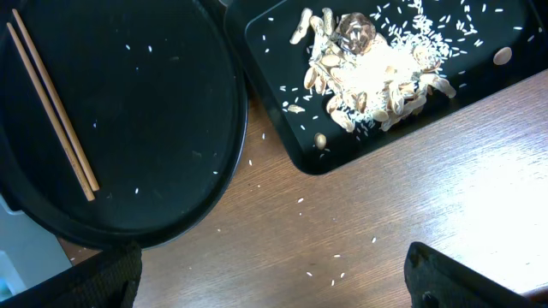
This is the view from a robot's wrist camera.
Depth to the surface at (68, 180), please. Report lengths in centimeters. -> 36.4 cm
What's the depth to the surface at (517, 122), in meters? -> 0.270 m
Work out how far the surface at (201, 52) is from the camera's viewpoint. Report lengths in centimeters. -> 31.0 cm
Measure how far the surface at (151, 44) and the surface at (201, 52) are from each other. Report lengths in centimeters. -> 6.2 cm
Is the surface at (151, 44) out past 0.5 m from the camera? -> no
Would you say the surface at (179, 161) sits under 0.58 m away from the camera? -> yes
